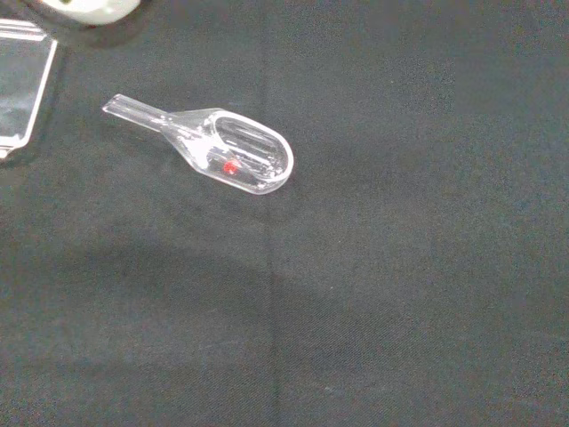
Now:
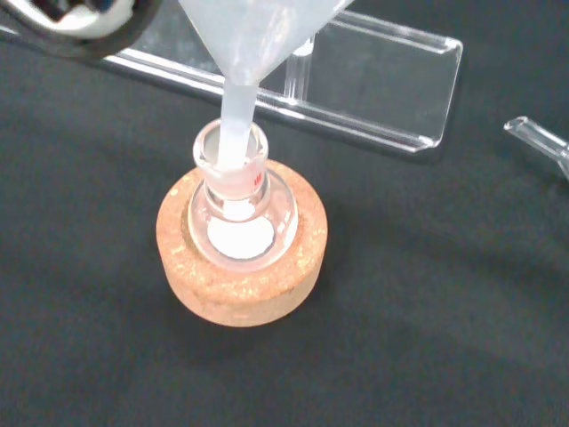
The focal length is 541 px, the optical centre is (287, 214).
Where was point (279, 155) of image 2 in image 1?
out of view
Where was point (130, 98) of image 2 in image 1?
out of view
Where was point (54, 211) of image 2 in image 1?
out of view
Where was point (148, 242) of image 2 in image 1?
out of view
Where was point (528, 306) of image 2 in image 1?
[137, 295]
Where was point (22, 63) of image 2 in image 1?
out of view
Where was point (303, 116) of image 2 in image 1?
out of view
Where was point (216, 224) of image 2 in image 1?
out of view
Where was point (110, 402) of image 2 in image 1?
out of view
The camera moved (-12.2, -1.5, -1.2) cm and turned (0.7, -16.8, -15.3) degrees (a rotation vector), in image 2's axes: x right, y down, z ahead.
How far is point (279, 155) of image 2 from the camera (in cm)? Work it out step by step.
Same point in image 1: out of view, so can't triangulate
Estimated depth ≈ 30.9 cm
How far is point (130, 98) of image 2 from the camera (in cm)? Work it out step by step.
Same point in image 1: out of view, so can't triangulate
Estimated depth ≈ 32.4 cm
